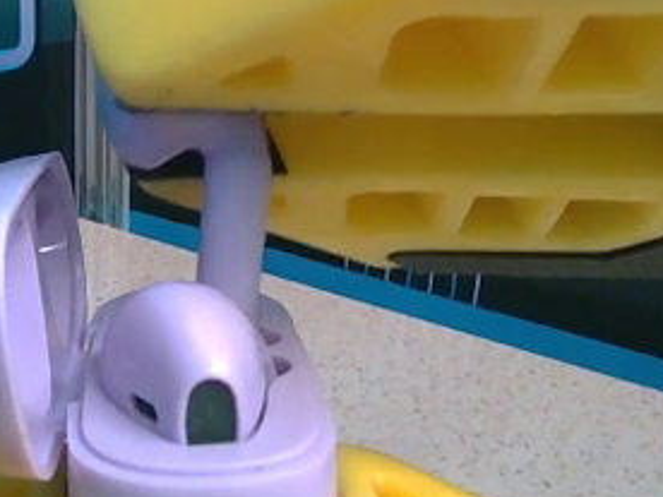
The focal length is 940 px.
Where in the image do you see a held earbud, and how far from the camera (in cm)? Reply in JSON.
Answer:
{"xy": [234, 200], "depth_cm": 8.1}

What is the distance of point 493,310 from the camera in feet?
2.431

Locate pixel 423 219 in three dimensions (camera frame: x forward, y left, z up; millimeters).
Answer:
(98, -9, 3)

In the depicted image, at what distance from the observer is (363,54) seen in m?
0.069

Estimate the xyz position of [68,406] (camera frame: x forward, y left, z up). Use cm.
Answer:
(6.9, 2.0, -1.2)

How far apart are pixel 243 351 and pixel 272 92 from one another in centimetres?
2.1

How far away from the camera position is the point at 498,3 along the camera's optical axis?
63mm

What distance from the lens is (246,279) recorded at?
0.080m

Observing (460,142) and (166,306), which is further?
(460,142)

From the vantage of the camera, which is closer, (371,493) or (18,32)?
(371,493)

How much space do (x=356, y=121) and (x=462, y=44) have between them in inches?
0.71

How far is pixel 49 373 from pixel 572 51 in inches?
1.86

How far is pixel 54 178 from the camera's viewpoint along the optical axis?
82 millimetres

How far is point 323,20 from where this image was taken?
6.5cm

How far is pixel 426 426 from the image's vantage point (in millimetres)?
565

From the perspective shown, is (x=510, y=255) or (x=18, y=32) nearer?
(x=510, y=255)

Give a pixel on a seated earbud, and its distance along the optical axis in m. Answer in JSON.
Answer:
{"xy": [193, 370], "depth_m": 0.064}

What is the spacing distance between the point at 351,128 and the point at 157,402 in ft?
0.121

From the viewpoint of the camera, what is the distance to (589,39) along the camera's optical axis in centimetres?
7.5
